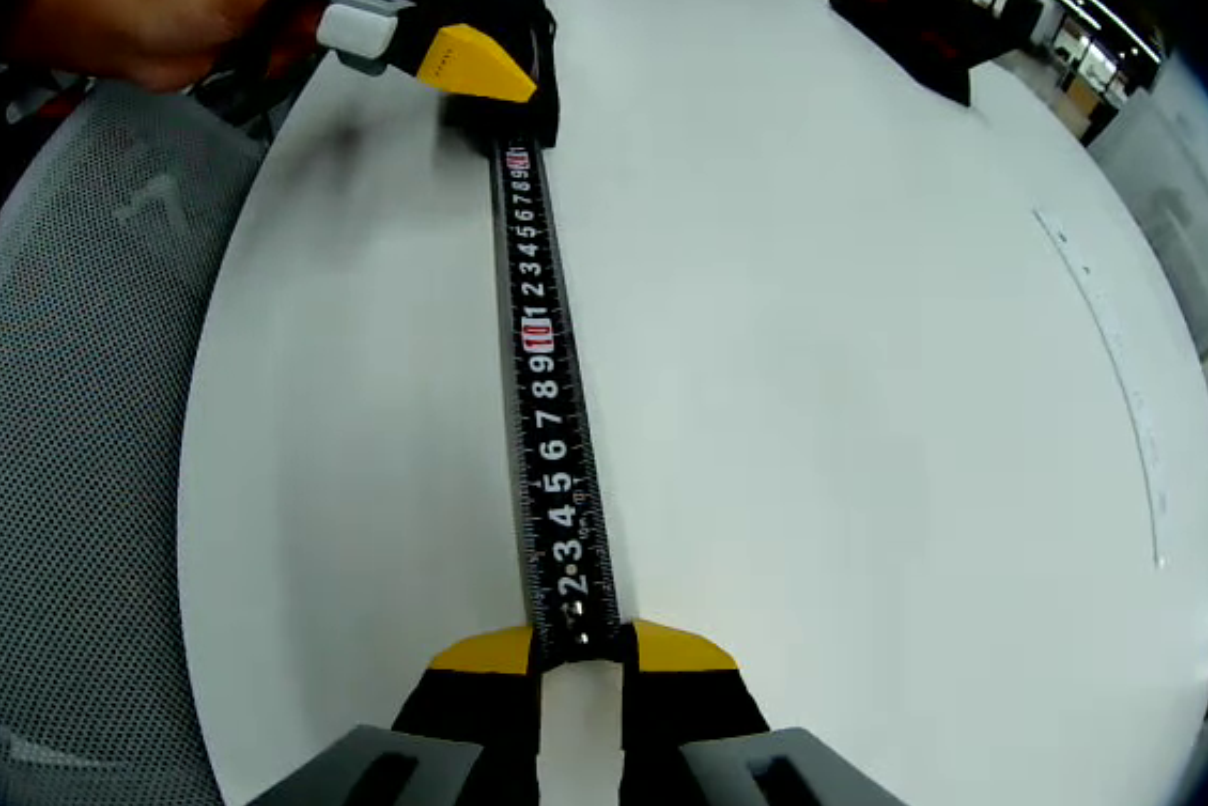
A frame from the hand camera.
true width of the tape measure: 0.9 inches.
